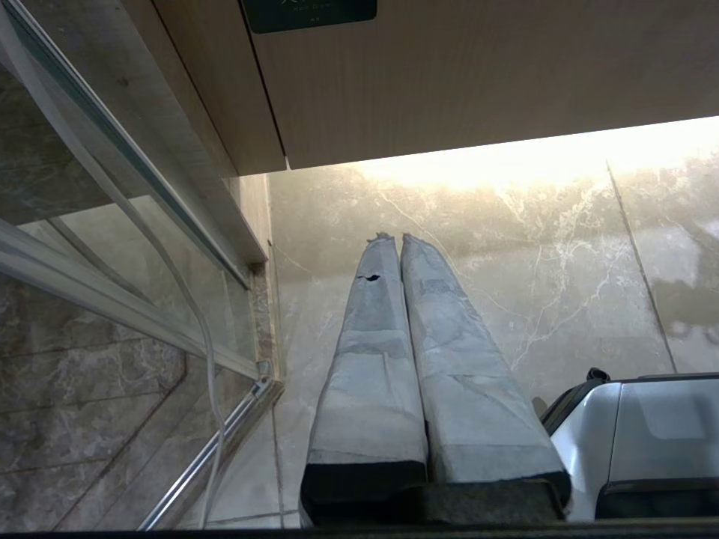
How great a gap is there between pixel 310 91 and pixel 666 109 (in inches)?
16.12

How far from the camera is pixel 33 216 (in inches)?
8.00

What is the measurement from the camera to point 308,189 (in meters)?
0.756

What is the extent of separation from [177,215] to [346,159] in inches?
8.21

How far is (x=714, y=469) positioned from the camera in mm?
420

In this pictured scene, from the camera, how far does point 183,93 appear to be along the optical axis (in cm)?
35.3

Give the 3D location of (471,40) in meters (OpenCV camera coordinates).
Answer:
(0.091, -0.188, 0.392)

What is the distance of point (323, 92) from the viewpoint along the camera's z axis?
16.79 inches

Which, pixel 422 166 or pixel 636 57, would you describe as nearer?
pixel 636 57

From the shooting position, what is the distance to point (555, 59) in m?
0.431

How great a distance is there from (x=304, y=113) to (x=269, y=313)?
29.3cm

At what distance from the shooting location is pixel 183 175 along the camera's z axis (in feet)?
1.360

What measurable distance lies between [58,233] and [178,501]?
0.467 metres

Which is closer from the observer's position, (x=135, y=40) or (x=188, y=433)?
(x=135, y=40)

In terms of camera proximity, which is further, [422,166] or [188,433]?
[422,166]

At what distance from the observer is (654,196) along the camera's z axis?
74.4 cm

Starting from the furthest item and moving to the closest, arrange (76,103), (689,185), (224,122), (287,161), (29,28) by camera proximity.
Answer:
(689,185) → (287,161) → (224,122) → (76,103) → (29,28)

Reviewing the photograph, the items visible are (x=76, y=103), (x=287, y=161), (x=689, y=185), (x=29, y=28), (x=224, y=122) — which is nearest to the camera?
(x=29, y=28)

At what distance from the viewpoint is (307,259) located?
71.6cm

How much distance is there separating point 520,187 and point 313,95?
1.446 feet

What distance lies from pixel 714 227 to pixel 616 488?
0.519m

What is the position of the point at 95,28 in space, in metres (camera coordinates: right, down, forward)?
(-0.150, -0.137, 0.267)

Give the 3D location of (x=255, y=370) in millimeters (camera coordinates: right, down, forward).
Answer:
(-132, 127, 589)
